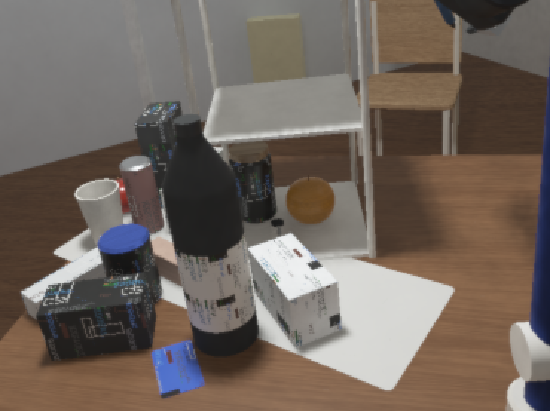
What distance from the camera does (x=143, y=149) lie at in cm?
108.1

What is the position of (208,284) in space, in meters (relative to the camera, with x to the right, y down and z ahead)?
(-0.080, 0.093, 0.736)

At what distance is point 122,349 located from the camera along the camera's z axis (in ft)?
2.681

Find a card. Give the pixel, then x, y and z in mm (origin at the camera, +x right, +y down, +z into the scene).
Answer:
(177, 368), at (-124, 205, 782)

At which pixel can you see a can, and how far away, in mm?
[130,254], 836 mm

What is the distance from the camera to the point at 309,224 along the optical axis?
40.64 inches

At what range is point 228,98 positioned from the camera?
1000 millimetres

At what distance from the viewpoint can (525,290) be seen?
84.8 centimetres

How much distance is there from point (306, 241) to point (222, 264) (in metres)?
0.288

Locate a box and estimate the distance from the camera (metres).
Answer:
[295, 290], 0.769 metres

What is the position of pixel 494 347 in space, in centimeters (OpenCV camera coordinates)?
(26.1, 17.0, 76.4)

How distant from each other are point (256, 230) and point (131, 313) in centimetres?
30.4

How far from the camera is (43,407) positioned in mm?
749

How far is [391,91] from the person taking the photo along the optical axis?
9.257 ft

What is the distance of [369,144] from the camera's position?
848 millimetres

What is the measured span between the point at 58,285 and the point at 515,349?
1.865 feet
